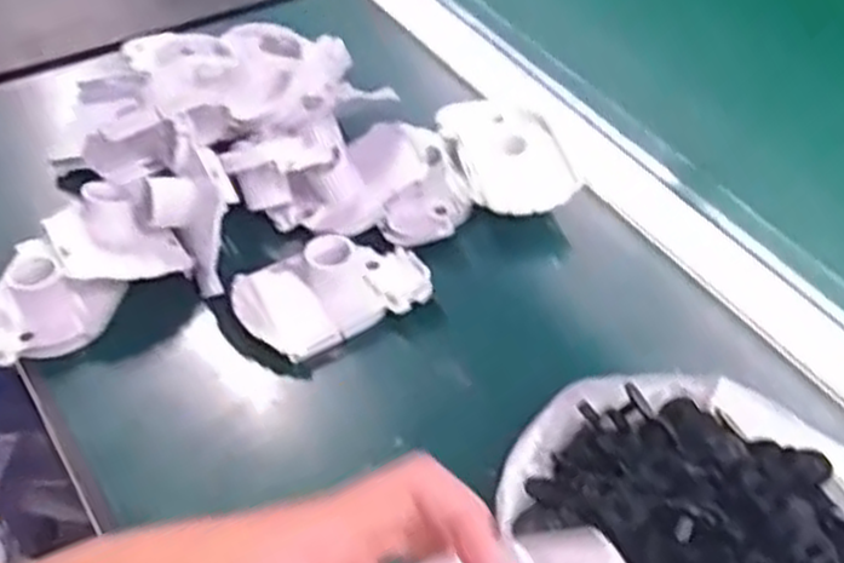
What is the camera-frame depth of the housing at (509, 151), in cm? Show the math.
Edges: (479, 100), (539, 214)
Physical size across the view ≈ 8.1 cm
Size in pixels = √((539 - 479)² + (214 - 100)²) = 129 px
Focal length ≈ 940 px
Distance = focal length × physical size / size in pixels = 940 × 8.1 / 129 = 59.0 cm
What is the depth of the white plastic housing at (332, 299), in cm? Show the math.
Edges: (246, 330), (412, 252)
Physical size across the view ≈ 10.3 cm
Size in pixels = √((412 - 246)² + (330 - 252)²) = 183 px
Distance = focal length × physical size / size in pixels = 940 × 10.3 / 183 = 52.9 cm
